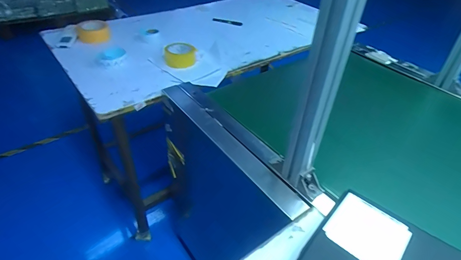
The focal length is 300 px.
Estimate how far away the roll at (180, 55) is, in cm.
99.8
